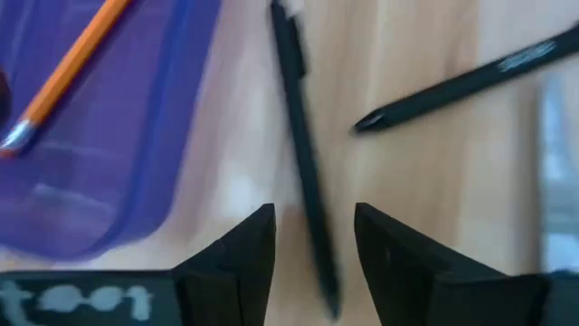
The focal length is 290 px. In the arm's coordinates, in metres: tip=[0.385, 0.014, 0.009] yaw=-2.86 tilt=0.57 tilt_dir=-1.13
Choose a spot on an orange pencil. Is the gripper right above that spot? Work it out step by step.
Orange pencil: pixel (39, 109)
Spot straight below the gripper: (319, 218)
Error right in the image ≈ -0.133 m
Error up in the image ≈ 0.052 m
Image right, in the arm's axes = (cos(yaw), sin(yaw)) = (cos(-2.86), sin(-2.86)) = (-0.961, -0.278)
Image up, in the arm's axes = (-sin(yaw), cos(yaw)) = (0.278, -0.961)
Move = error right * image right + error up * image up = -0.133 * (-0.961, -0.278) + 0.052 * (0.278, -0.961) = (0.142, -0.013) m
Goal = tip + move = (0.385, 0.014) + (0.142, -0.013) = (0.527, 0.001) m
Length of the move = sqrt(0.142^2 + (-0.013)^2) = 0.143 m
Lined up (within 0.02 m)? 0.143 >= 0.02, so no
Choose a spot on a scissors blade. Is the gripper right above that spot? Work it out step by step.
Scissors blade: pixel (557, 171)
Spot straight below the gripper: (319, 218)
Error right in the image ≈ 0.095 m
Error up in the image ≈ 0.017 m
Image right, in the arm's axes = (cos(yaw), sin(yaw)) = (cos(-2.86), sin(-2.86)) = (-0.961, -0.278)
Image up, in the arm's axes = (-sin(yaw), cos(yaw)) = (0.278, -0.961)
Move = error right * image right + error up * image up = 0.095 * (-0.961, -0.278) + 0.017 * (0.278, -0.961) = (-0.087, -0.043) m
Goal = tip + move = (0.385, 0.014) + (-0.087, -0.043) = (0.298, -0.029) m
Length of the move = sqrt((-0.087)^2 + (-0.043)^2) = 0.097 m
Lined up (within 0.02 m)? 0.097 >= 0.02, so no
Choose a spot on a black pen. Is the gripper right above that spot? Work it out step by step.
Black pen: pixel (292, 64)
Spot straight below the gripper: (319, 218)
Error right in the image ≈ -0.009 m
Error up in the image ≈ 0.068 m
Image right, in the arm's axes = (cos(yaw), sin(yaw)) = (cos(-2.86), sin(-2.86)) = (-0.961, -0.278)
Image up, in the arm's axes = (-sin(yaw), cos(yaw)) = (0.278, -0.961)
Move = error right * image right + error up * image up = -0.009 * (-0.961, -0.278) + 0.068 * (0.278, -0.961) = (0.028, -0.063) m
Goal = tip + move = (0.385, 0.014) + (0.028, -0.063) = (0.413, -0.049) m
Length of the move = sqrt(0.028^2 + (-0.063)^2) = 0.069 m
Lined up (within 0.02 m)? 0.069 >= 0.02, so no
